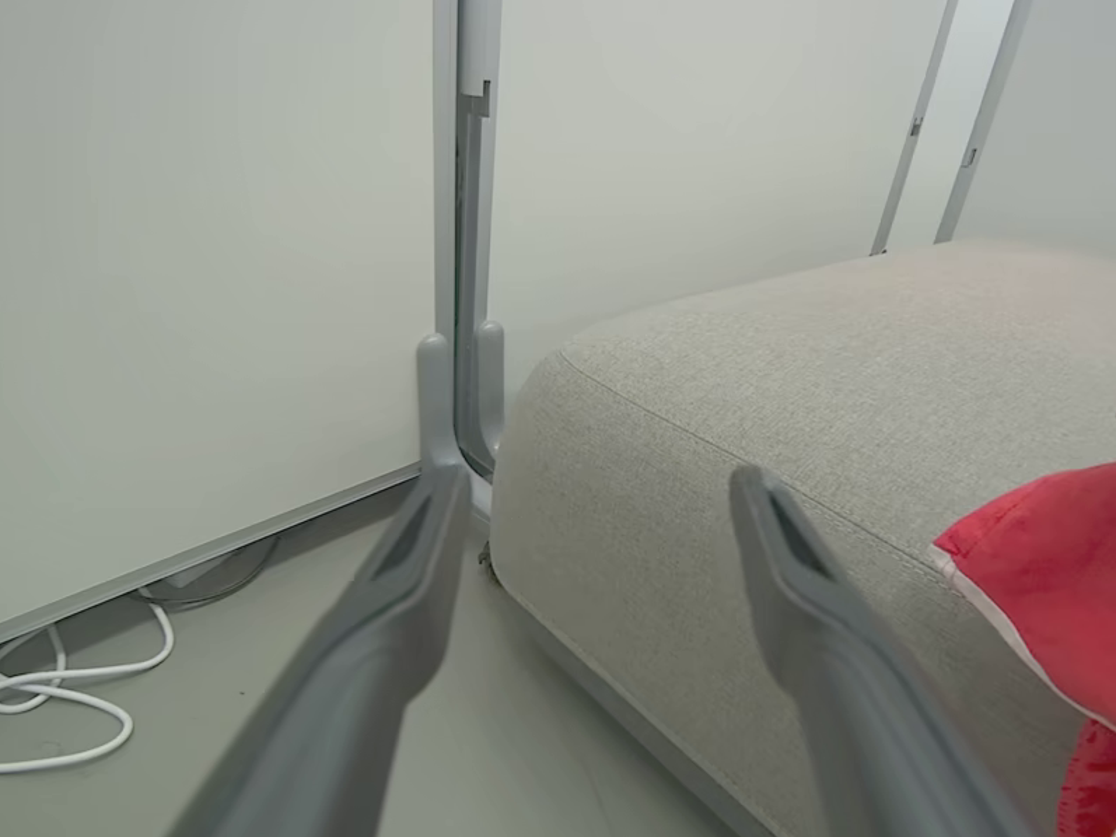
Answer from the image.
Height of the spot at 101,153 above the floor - 44.4 cm.
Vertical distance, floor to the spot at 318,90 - 48.8 cm.
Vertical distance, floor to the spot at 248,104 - 47.7 cm.
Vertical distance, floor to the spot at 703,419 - 34.2 cm.
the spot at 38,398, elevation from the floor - 26.9 cm.
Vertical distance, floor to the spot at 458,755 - 0.0 cm.
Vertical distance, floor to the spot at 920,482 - 35.6 cm.
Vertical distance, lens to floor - 55.1 cm.
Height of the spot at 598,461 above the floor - 29.3 cm.
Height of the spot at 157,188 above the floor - 41.7 cm.
